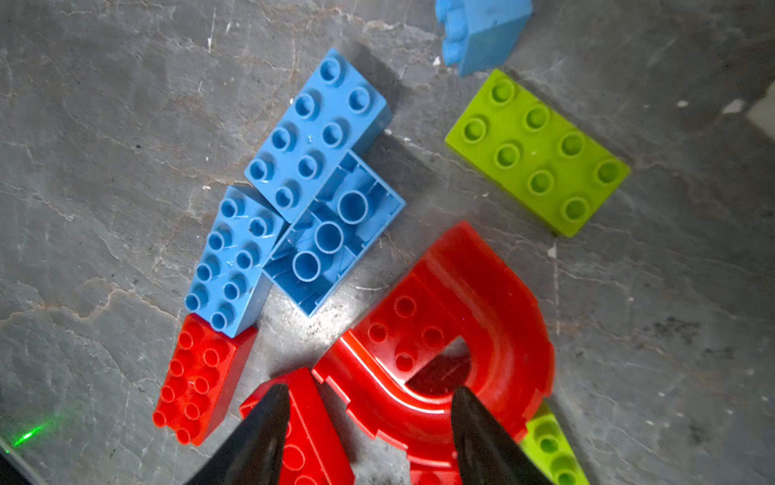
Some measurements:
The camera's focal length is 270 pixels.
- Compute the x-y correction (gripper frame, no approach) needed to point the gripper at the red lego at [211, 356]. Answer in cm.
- The gripper should go 8.0cm to the left and 2.2cm down.
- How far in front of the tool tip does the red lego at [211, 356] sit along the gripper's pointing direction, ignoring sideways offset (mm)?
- About 38mm.
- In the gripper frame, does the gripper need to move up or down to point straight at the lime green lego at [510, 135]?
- You'd move up.
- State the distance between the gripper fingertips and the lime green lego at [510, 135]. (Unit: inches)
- Estimated at 4.2in.
